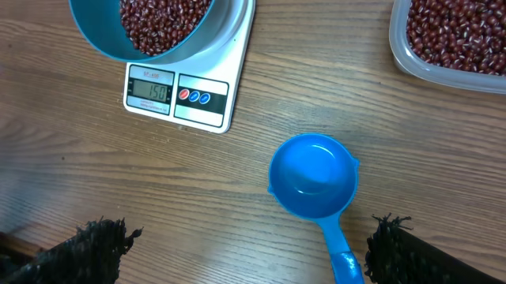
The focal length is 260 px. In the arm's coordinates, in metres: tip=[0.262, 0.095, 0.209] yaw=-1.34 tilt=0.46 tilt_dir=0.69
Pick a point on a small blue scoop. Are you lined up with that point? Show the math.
Small blue scoop: at (313, 170)
Where the gripper would land: (288, 169)
Gap right in the picture ≈ 0.026 m
Gap up in the picture ≈ -0.002 m
Picture right, in the arm's axes = (cos(yaw), sin(yaw)) = (cos(-1.34), sin(-1.34)) = (0.229, -0.973)
Picture up, in the arm's axes = (-sin(yaw), cos(yaw)) = (0.973, 0.229)
Move = gap right · picture right + gap up · picture up = 0.026 · (0.229, -0.973) + (-0.002) · (0.973, 0.229) = (0.004, -0.026) m
Target = tip + move = (0.262, 0.095) + (0.004, -0.026) = (0.266, 0.069) m
Length of the move = √(0.004² + (-0.026)²) = 0.026 m
Lined up (within 0.02 m)? 0.026 ≥ 0.02, so no
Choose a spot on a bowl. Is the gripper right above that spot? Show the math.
Bowl: at (96, 13)
Where the gripper would land: (288, 169)
Gap right in the picture ≈ -0.207 m
Gap up in the picture ≈ 0.171 m
Picture right, in the arm's axes = (cos(yaw), sin(yaw)) = (cos(-1.34), sin(-1.34)) = (0.229, -0.973)
Picture up, in the arm's axes = (-sin(yaw), cos(yaw)) = (0.973, 0.229)
Move = gap right · picture right + gap up · picture up = -0.207 · (0.229, -0.973) + 0.171 · (0.973, 0.229) = (0.119, 0.241) m
Target = tip + move = (0.262, 0.095) + (0.119, 0.241) = (0.381, 0.336) m
Length of the move = √(0.119² + 0.241²) = 0.269 m
Lined up (within 0.02 m)? 0.269 ≥ 0.02, so no
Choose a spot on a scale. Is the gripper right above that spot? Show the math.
Scale: at (182, 91)
Where the gripper would land: (288, 169)
Gap right in the picture ≈ -0.135 m
Gap up in the picture ≈ 0.091 m
Picture right, in the arm's axes = (cos(yaw), sin(yaw)) = (cos(-1.34), sin(-1.34)) = (0.229, -0.973)
Picture up, in the arm's axes = (-sin(yaw), cos(yaw)) = (0.973, 0.229)
Move = gap right · picture right + gap up · picture up = -0.135 · (0.229, -0.973) + 0.091 · (0.973, 0.229) = (0.058, 0.152) m
Target = tip + move = (0.262, 0.095) + (0.058, 0.152) = (0.320, 0.247) m
Length of the move = √(0.058² + 0.152²) = 0.163 m
Lined up (within 0.02 m)? 0.163 ≥ 0.02, so no
